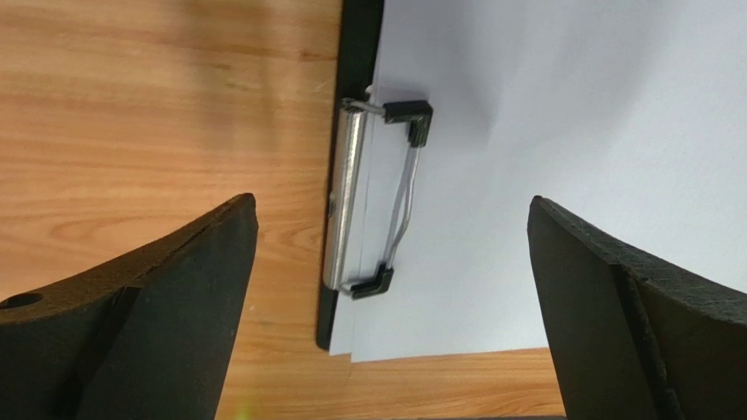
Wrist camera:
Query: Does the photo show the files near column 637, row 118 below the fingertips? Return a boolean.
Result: False.
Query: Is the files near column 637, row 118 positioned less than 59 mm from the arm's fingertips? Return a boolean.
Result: False
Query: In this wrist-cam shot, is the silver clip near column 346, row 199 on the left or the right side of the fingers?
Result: I'm going with left.
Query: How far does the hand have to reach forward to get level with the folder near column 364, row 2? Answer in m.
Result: I'd say 0.037 m.
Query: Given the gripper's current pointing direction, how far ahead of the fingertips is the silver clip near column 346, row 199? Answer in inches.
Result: Something like 0.9 in.
